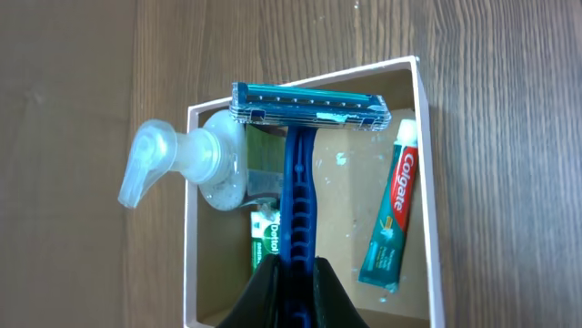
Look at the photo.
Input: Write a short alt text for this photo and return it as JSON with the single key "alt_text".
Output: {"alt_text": "A blue razor held above an open box of toiletries on a wood-grain surface"}
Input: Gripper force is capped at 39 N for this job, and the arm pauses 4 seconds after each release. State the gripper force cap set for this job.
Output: 39 N
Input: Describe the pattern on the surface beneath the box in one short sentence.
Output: It has a brown wood-grain pattern with fine streaks.
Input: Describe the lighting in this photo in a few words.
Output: Soft, fairly dim indoor lighting
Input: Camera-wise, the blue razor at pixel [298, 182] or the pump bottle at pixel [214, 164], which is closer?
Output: blue razor
